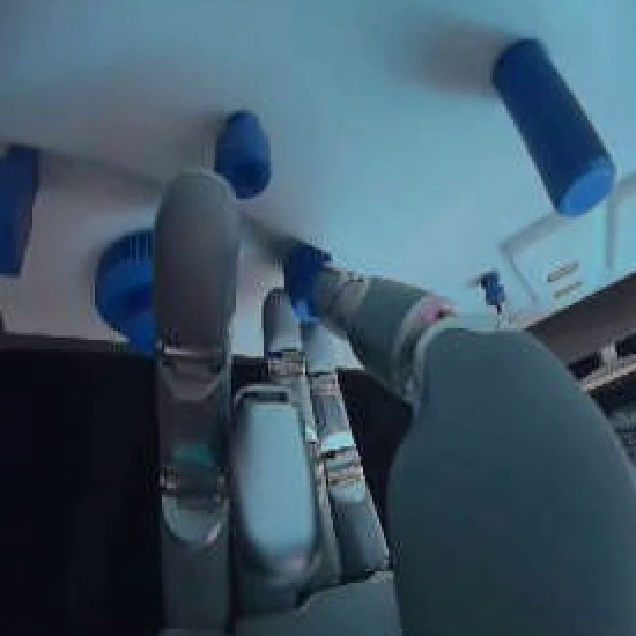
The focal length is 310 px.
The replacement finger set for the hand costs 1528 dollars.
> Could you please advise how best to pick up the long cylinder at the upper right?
Grip it gently around the middle of its curved side so that it doesn't roll or slip away.
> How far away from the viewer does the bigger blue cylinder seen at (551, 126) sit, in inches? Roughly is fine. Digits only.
2
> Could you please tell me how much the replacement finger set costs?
1528 dollars
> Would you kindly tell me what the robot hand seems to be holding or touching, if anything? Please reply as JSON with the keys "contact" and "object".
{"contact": "appears to be touching", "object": "small blue object at the tip of the thumb"}
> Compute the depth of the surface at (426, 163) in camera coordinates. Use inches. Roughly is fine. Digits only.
4
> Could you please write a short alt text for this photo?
A grey robotic hand reaches towards several blue objects on a pale surface.
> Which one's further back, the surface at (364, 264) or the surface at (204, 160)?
surface at (364, 264)
